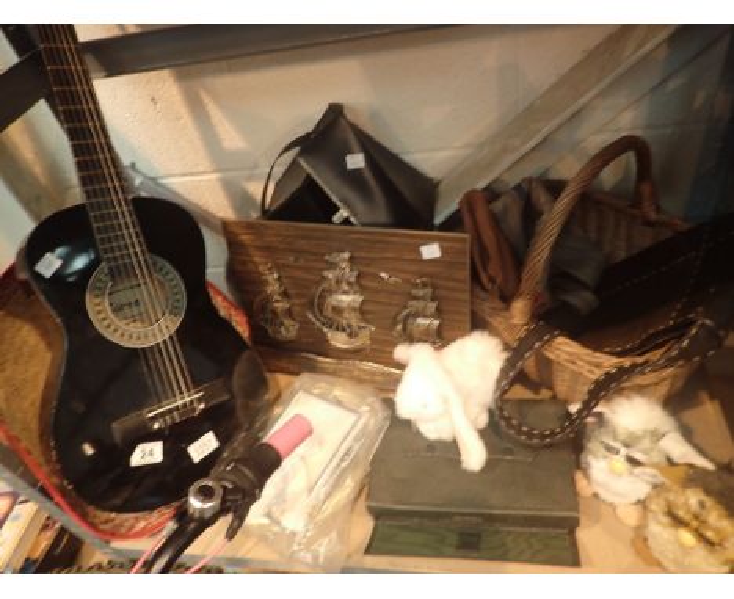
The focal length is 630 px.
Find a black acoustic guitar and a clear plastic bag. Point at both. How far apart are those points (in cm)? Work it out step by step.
Black acoustic guitar: pixel (130, 322), depth ≈ 89.3 cm
Clear plastic bag: pixel (320, 471), depth ≈ 91.1 cm
Gap in the image plane ≈ 34.2 cm
Depth gap = 91.1 - 89.3 = 1.8 cm
Distance = √(gap in the image plane² + depth gap²) = √(34.2² + 1.8²) = 34.2 cm
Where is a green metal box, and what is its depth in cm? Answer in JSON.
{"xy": [479, 499], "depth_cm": 83.2}
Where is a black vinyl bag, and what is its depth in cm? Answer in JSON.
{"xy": [348, 181], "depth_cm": 93.9}
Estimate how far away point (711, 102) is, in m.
0.967
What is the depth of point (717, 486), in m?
0.804
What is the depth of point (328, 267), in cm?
94.6
